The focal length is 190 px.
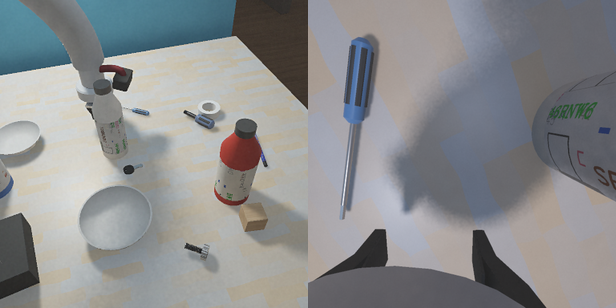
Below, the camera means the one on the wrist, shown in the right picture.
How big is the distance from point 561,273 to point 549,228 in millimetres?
37

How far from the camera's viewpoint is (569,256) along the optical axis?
133mm

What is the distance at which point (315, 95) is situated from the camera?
10.0 cm

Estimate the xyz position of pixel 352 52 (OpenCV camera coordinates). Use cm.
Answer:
(-5.5, -5.0, 8.7)

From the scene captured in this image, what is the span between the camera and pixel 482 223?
0.124 meters

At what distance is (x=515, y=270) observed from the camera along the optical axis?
13.3 cm

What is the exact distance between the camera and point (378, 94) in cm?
10.3

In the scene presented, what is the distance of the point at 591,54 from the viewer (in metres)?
0.107

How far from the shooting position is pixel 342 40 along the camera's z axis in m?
0.096

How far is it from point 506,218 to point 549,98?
0.252 feet

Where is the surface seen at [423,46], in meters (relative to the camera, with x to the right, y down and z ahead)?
(-0.021, -0.059, 0.099)

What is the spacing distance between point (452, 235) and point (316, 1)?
15.6 cm

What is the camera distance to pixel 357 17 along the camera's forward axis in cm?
9.4

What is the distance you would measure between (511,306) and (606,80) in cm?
8.1

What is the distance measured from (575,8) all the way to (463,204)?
0.407 ft

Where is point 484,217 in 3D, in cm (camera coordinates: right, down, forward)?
(1.4, 4.1, 12.3)

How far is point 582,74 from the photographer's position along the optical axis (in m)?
0.109
